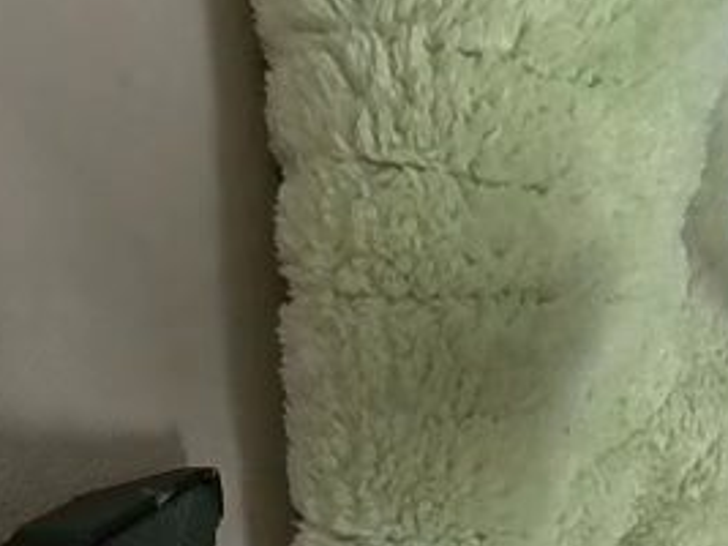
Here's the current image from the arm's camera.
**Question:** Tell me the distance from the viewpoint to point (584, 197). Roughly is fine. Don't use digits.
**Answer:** eleven centimetres

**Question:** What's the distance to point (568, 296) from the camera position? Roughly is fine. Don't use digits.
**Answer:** eleven centimetres

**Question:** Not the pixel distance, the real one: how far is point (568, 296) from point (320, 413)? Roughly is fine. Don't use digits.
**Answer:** three centimetres

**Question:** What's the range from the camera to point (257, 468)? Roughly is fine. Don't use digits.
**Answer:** eleven centimetres

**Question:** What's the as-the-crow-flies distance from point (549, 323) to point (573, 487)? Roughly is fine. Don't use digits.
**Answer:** two centimetres

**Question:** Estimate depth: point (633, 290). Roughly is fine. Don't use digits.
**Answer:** twelve centimetres

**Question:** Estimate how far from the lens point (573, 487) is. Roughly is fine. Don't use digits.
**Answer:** twelve centimetres

